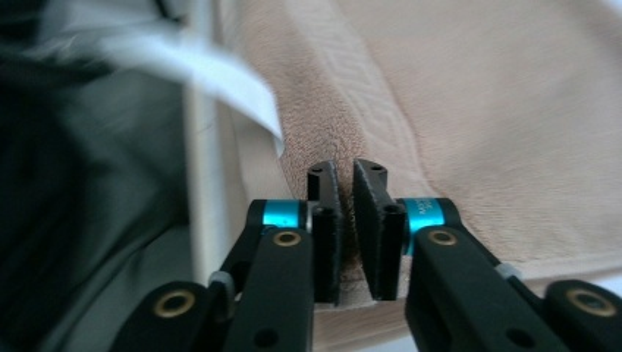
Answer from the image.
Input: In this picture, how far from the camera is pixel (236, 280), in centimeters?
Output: The depth is 7.1 centimeters.
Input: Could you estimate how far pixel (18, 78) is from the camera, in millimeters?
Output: Looks like 324 millimeters.
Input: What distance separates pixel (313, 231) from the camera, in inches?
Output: Approximately 3.2 inches.
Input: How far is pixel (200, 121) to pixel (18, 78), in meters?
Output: I'd say 0.233 meters.
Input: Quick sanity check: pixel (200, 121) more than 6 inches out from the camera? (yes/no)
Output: yes
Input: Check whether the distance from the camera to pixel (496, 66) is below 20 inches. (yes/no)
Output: yes
